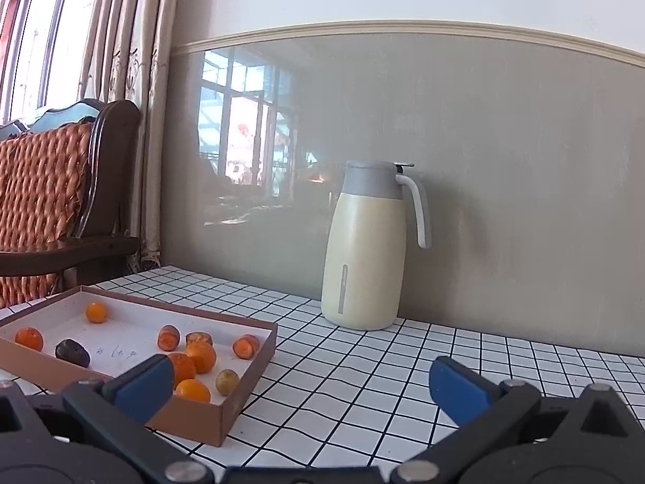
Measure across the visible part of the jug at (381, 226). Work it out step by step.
Actual size ≈ 27.1 cm
Edge pixels: (364, 329), (392, 162)
Size in the image = √((392 - 364)² + (329 - 162)²) = 169 px
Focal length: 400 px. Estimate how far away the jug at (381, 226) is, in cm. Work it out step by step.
Depth = focal length × actual size / size in the image = 400 × 27.1 / 169 = 64.1 cm
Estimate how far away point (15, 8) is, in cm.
142.9
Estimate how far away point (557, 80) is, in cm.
55.0
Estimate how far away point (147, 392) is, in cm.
10.4
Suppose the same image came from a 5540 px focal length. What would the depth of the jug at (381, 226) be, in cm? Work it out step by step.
Depth = focal length × actual size / size in the image = 5540 × 27.1 / 169 = 888.4 cm
